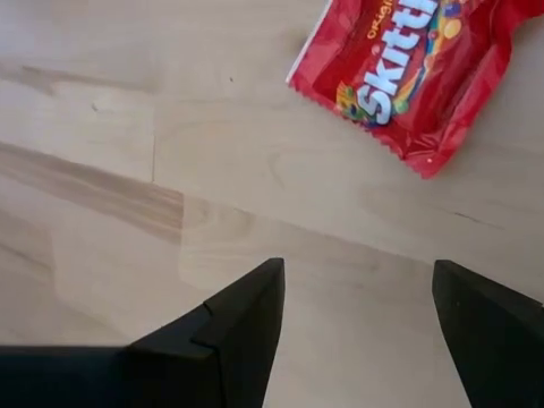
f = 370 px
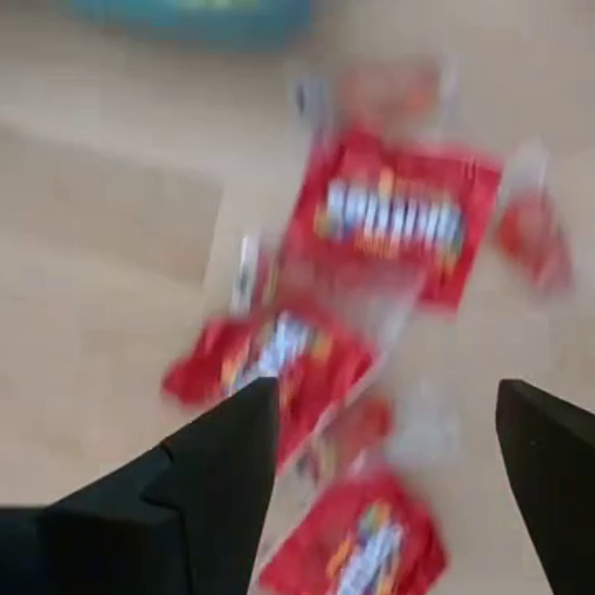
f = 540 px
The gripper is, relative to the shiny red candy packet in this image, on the left.
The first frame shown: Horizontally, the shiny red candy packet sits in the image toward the right.
